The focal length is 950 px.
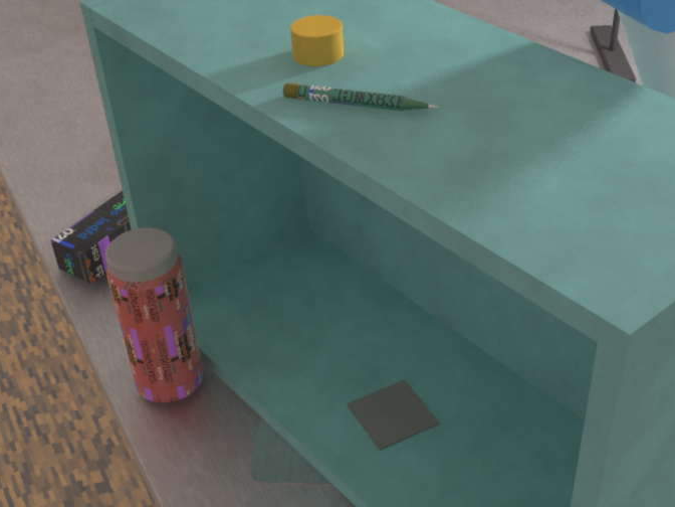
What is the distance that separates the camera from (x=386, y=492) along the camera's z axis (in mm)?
714

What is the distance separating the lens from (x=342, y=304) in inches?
34.92

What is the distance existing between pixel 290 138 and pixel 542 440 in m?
0.342

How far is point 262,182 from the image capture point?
2.989ft

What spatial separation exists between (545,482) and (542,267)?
1.056 feet

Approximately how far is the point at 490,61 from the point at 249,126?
31.2 cm

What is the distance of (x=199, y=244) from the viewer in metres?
0.894

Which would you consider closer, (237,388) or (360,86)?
(360,86)

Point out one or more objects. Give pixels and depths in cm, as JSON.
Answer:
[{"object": "tile", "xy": [392, 414], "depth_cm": 77.2}, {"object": "jar", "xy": [154, 314], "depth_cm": 75.3}, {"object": "cylinder", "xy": [316, 40], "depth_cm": 60.7}, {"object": "pen", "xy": [353, 98], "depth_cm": 57.0}]

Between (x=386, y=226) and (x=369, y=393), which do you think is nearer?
(x=369, y=393)

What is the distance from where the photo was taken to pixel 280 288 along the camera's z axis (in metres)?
0.910

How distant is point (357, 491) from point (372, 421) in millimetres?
68

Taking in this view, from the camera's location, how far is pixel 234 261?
93.5cm

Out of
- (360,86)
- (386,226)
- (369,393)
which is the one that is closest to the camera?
(360,86)

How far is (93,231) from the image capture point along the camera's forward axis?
960mm

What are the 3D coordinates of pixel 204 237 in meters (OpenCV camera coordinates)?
(-0.126, -0.015, 0.894)

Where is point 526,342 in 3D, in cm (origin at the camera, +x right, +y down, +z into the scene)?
(15.6, 7.3, 77.5)

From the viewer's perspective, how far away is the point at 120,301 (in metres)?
0.752
